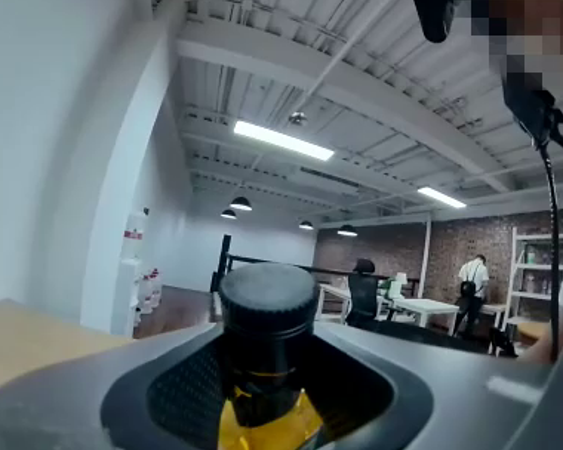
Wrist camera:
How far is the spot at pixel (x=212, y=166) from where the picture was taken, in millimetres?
4472
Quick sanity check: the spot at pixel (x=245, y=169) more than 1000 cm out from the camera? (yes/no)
no
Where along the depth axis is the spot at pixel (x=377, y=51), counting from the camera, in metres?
1.584
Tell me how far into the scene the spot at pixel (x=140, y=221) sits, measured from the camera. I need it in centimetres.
179.2
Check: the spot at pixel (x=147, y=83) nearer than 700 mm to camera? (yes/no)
no
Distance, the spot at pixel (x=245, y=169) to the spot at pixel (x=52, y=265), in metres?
4.130
